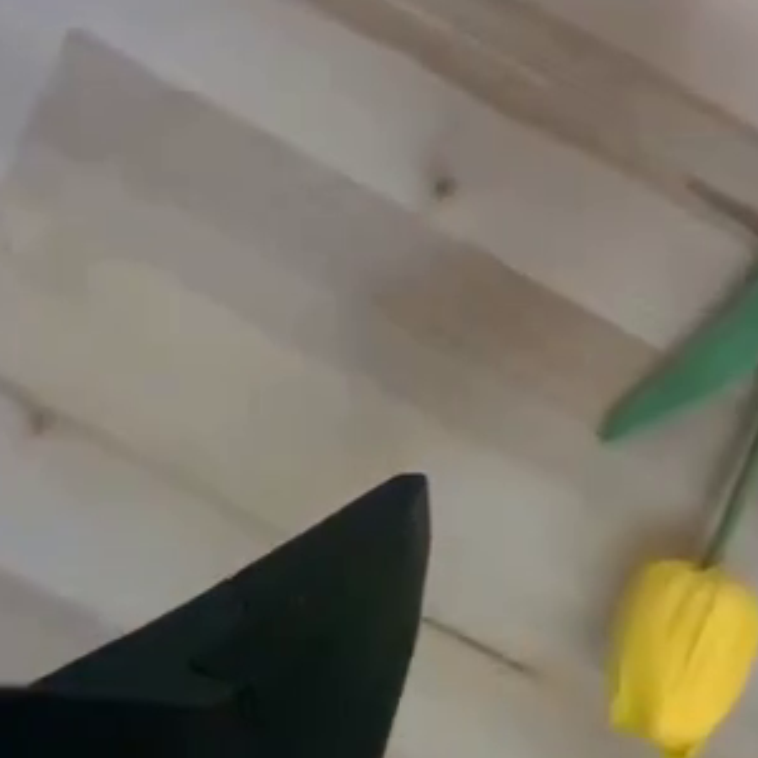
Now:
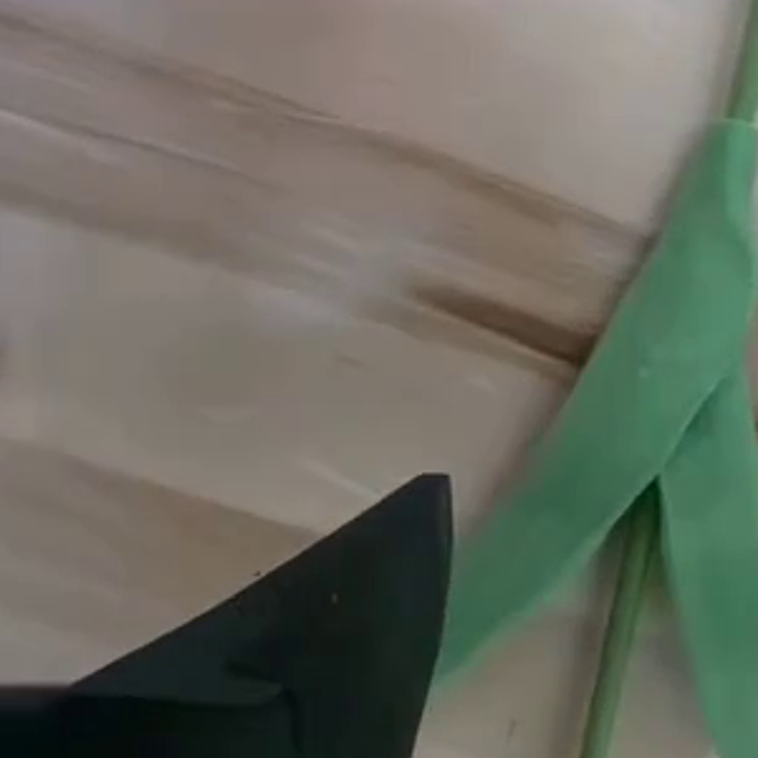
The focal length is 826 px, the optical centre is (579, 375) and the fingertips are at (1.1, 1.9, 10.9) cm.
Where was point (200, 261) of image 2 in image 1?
[574, 146]
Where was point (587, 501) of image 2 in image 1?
out of view
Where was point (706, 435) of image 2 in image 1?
out of view
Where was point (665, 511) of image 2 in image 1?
out of view
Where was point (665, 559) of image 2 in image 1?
out of view
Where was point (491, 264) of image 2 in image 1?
[736, 176]
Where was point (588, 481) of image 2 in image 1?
out of view
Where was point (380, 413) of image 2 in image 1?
[656, 254]
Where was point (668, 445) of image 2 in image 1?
out of view
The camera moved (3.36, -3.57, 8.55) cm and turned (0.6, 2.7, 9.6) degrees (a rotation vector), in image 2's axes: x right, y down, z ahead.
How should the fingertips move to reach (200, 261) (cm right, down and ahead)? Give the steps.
Match in image 1: (574, 146)
Lens distortion: small
With the camera's turn undone = (574, 146) rotated by (-0.6, -2.7, -9.6) degrees = (498, 162)
Disparity in x = 498 - 200 = 298 px
Pixels from centre = 498 - 579 = -81 px
Depth = (focal length * move right - pixels from centre * move ahead) / disparity = (826 * 3.36 - (-81) * 8.55) / 298 = (2775.36 - (-692.55)) / 298 = 3467.91 / 298 = 11.6 cm
Right of the camera = (x - centre x) * depth / focal length = (200 - 579) * 11.6 / 826 = -5.3 cm
Down from the camera = (y - centre y) * depth / focal length = (261 - 375) * 11.6 / 826 = -1.6 cm
From the fingertips = (right, down, depth) - fingertips = (-5.3, -1.6, 11.6) - (1.1, 1.9, 10.9) = (-6.4, -3.5, 0.7) cm
Is that point where the fingertips would close? no
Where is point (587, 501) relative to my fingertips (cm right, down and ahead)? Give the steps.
Match in image 1: out of view, so can't triangulate
Depth ≈ 11.8 cm
Right of the camera = (x - centre x) * depth / focal length = (587 - 579) * 11.8 / 826 = 0.1 cm
Down from the camera = (y - centre y) * depth / focal length = (501 - 375) * 11.8 / 826 = 1.8 cm
From the fingertips = (right, down, depth) - fingertips = (0.1, 1.8, 11.8) - (1.1, 1.9, 10.9) = (-1.0, -0.1, 0.9) cm
Is that point where the fingertips would close? maybe
